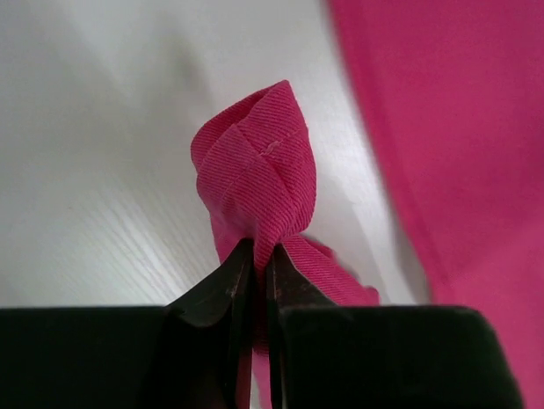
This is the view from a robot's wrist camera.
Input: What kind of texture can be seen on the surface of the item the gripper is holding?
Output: It has fine, closely spaced ribbed lines.
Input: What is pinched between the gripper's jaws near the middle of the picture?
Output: A piece of pink fabric
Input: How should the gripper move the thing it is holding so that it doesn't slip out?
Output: Lift slowly with a firm grip
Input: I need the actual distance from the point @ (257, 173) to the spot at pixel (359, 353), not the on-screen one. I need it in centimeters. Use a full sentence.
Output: The vector from the point @ (257, 173) to the spot at pixel (359, 353) has a length of 10.3 centimetres.
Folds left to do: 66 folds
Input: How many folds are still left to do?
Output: 66 folds
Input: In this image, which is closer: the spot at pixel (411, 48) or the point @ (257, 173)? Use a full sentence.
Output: Between the point @ (257, 173) and the spot at pixel (411, 48), the nearer to the camera turns out to be the point @ (257, 173).
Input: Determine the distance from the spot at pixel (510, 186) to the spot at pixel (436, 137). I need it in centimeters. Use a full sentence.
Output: As the crow flies, the spot at pixel (510, 186) to the spot at pixel (436, 137) is 7.6 centimetres.
